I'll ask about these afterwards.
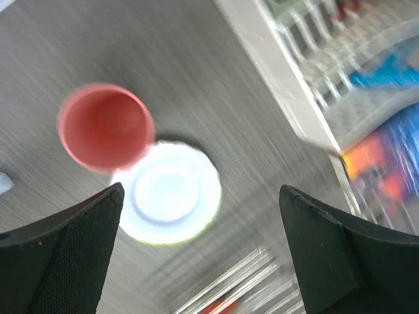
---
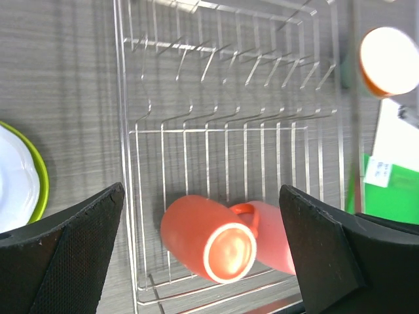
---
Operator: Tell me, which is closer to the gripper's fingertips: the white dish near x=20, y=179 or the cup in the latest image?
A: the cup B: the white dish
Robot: A: the cup
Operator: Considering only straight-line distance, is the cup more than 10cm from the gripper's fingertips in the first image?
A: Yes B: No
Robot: A: Yes
